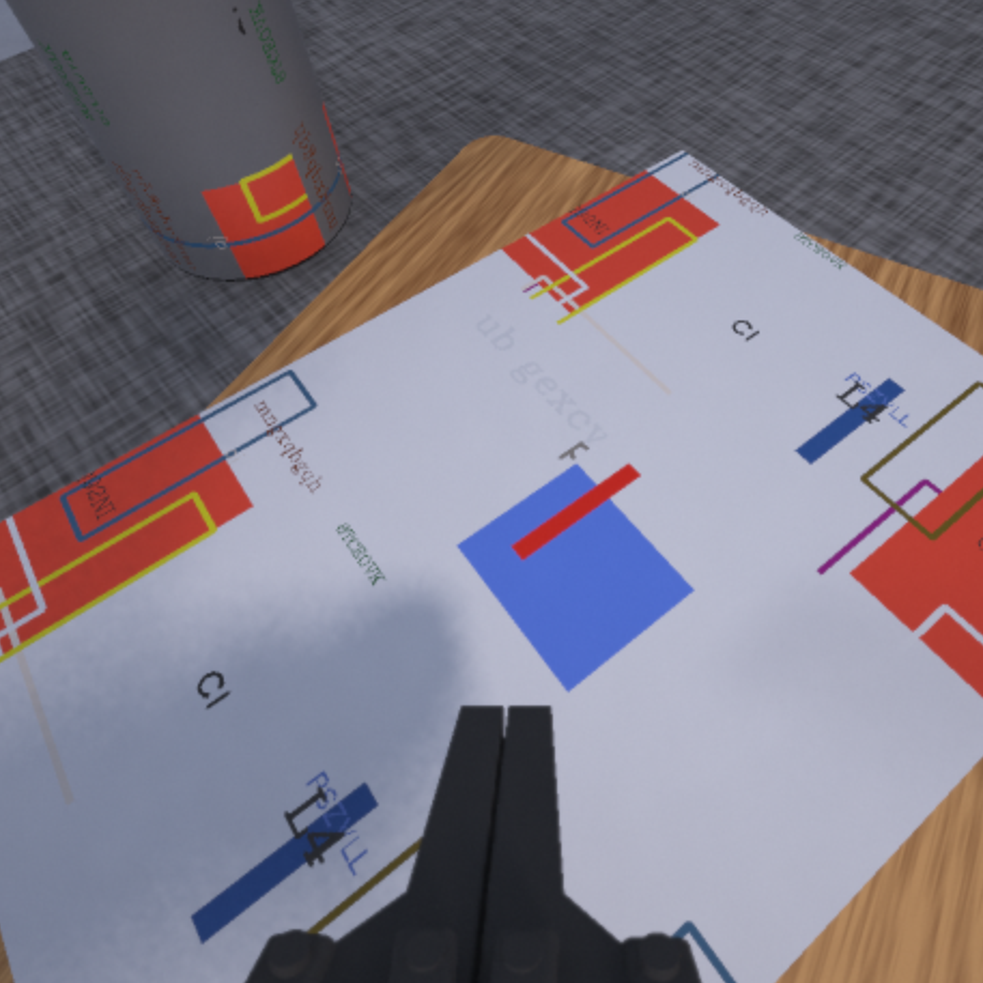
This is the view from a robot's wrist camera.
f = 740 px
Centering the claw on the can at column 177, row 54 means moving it 9.5 centimeters left and 13.7 centimeters up.
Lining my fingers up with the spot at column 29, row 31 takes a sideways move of 13.5 centimeters left.
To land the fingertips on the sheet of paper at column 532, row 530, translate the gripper 0.2 centimeters right, 0.9 centimeters up and 8.2 centimeters forward.
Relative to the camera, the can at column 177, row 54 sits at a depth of 20.0 centimeters.
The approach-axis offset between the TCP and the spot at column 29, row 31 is 10.3 centimeters.
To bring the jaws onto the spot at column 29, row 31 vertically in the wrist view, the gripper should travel 14.3 centimeters up.
